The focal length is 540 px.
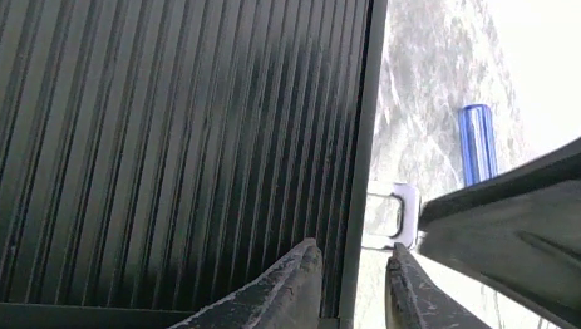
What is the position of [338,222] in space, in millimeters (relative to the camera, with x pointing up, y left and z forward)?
(-18, -15, 164)

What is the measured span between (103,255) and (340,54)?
0.093 metres

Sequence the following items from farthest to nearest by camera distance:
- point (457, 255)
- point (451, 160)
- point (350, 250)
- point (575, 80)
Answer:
point (575, 80) > point (451, 160) > point (457, 255) > point (350, 250)

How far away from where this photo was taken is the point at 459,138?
0.381 m

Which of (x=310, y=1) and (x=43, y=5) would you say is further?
(x=310, y=1)

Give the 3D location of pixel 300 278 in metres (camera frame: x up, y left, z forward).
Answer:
(-0.026, -0.003, 0.124)

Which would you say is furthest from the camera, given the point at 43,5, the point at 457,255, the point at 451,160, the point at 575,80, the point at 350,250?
the point at 575,80

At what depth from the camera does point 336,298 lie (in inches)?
6.36

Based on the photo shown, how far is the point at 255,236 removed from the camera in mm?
141

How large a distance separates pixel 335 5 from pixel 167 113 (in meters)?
0.070

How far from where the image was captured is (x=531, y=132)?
517mm

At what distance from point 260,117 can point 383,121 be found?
0.562ft

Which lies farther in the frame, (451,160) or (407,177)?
(451,160)

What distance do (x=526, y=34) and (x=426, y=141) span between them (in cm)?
22.6

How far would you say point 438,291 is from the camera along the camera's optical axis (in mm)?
101

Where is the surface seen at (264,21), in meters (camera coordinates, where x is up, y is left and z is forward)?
(0.037, 0.006, 0.146)

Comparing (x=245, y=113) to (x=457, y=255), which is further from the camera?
(x=457, y=255)

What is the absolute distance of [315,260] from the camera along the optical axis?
0.146 meters

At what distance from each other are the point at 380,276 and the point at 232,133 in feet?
0.600

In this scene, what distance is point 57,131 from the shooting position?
10.6 cm

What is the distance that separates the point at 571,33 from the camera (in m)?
0.467

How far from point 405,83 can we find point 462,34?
0.100 meters

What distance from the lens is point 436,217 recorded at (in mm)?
200
